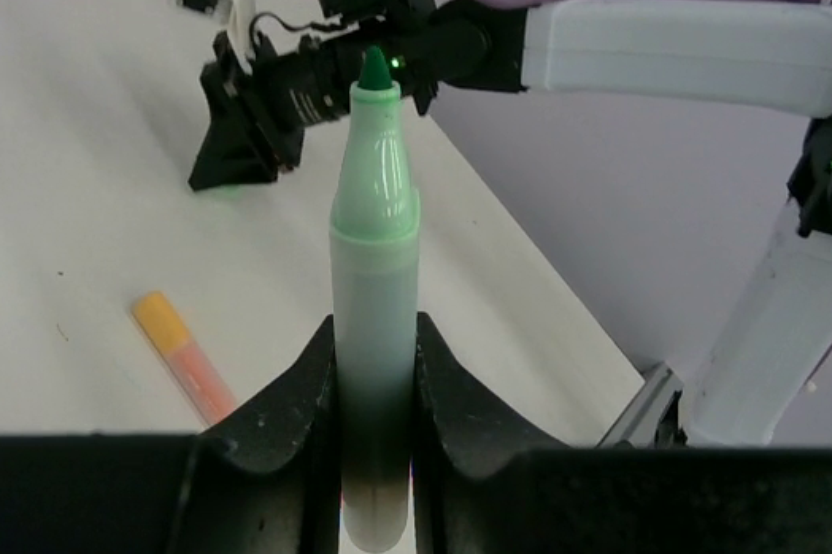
**If this photo were flipped vertically, which side would the orange pen near column 156, row 313 be on, left or right?
[A] left [B] right**
A

**To check whether a tray fits between them, you run a ruler from the orange pen near column 156, row 313 toward the pale mint green pen near column 375, row 213. Which way in the picture does it point, right or left?
[A] right [B] left**
A

**If a depth image from this camera shows near things brighter, would the orange pen near column 156, row 313 appear brighter than the pale mint green pen near column 375, row 213?
[A] yes [B] no**
B

